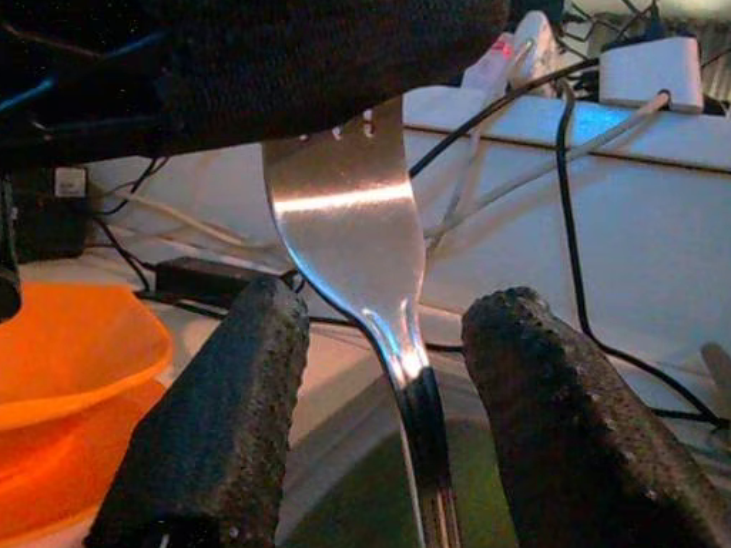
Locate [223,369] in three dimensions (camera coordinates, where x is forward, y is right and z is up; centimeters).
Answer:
(7.3, -1.8, -1.2)

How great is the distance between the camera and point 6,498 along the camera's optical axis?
0.801 feet

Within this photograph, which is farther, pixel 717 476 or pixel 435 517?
pixel 717 476

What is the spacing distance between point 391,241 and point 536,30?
16.91 inches

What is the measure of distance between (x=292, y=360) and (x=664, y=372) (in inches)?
18.07

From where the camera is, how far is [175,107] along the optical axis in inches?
3.01

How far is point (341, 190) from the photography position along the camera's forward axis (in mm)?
124

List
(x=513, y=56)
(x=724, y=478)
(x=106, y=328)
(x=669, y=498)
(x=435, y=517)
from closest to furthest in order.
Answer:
(x=669, y=498) → (x=435, y=517) → (x=106, y=328) → (x=724, y=478) → (x=513, y=56)

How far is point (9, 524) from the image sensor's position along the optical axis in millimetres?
230

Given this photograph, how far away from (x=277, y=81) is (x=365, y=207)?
46 millimetres

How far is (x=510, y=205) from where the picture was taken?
0.501 m

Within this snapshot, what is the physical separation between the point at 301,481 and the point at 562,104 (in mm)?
351

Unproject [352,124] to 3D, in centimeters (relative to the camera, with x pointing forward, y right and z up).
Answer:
(12.5, -0.3, 3.3)

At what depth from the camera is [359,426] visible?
0.382m

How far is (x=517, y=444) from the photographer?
0.080 m

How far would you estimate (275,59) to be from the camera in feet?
0.262

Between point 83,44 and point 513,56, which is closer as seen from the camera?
point 83,44
